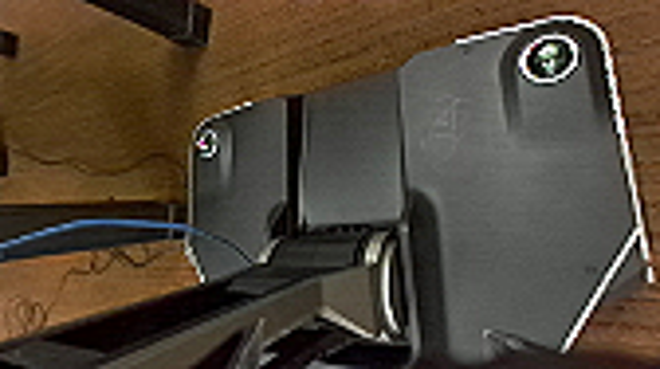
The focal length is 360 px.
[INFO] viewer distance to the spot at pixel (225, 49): 32.9 inches
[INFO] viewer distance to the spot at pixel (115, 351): 6.9 inches
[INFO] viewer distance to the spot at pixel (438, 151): 17.4 inches
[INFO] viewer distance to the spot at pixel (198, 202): 25.9 inches
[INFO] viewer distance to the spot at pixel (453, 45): 17.6 inches
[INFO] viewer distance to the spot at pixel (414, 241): 17.0 inches
